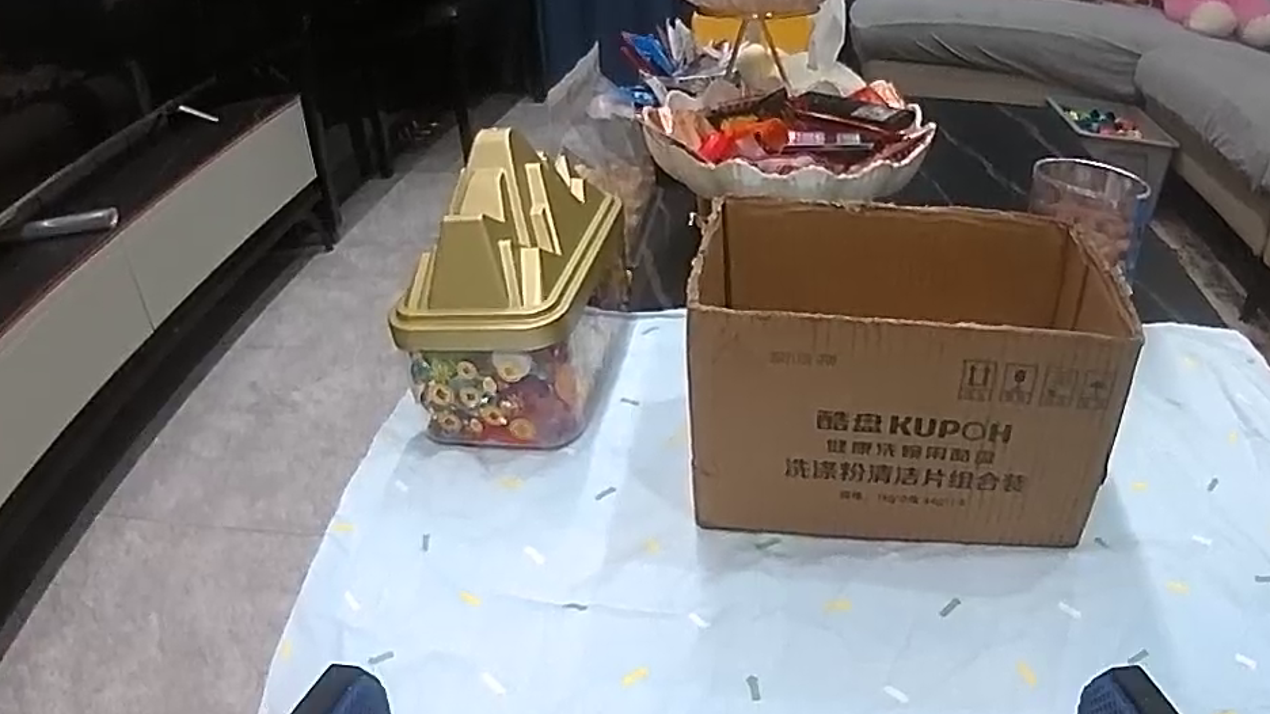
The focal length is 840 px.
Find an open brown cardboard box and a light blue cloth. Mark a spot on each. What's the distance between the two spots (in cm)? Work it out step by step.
Open brown cardboard box: at (905, 395), depth: about 41.7 cm
Light blue cloth: at (810, 707), depth: about 40.0 cm
Difference across the image: about 16.3 cm
Depth difference = 41.7 - 40.0 = 1.7 cm
Distance = sqrt(difference across the image^2 + depth difference^2) = sqrt(16.3^2 + 1.7^2) = 16.4 cm
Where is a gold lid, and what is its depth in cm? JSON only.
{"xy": [514, 312], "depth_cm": 50.1}
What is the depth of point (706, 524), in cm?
49.5
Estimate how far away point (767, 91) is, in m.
0.819
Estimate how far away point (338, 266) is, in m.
1.743
